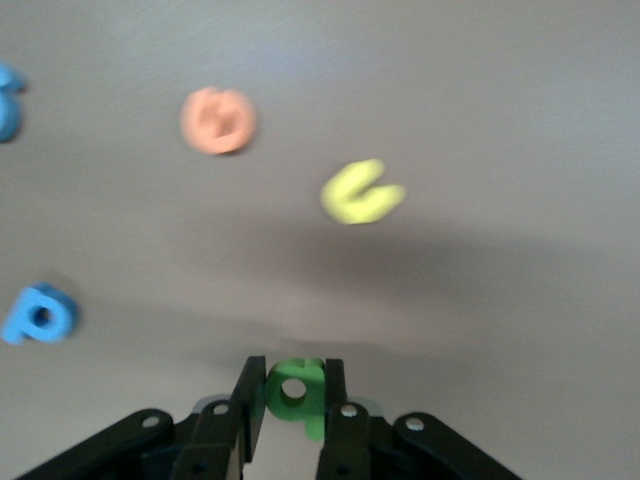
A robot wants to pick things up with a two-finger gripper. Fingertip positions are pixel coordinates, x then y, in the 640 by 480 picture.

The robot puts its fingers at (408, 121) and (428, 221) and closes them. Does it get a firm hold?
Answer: No

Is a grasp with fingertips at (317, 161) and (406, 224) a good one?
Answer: Yes

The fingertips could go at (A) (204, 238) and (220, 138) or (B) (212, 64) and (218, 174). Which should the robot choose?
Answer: B

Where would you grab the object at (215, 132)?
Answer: [[214, 175], [231, 66]]

